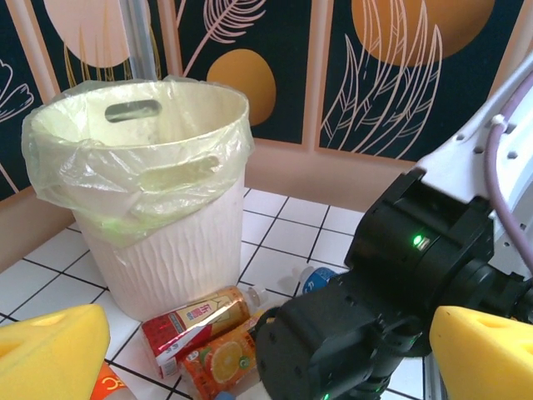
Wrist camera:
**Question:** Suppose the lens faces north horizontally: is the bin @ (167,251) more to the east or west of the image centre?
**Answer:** West.

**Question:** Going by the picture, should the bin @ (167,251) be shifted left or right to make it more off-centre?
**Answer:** Left.

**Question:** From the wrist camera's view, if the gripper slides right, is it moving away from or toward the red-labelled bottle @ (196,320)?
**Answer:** Away from.

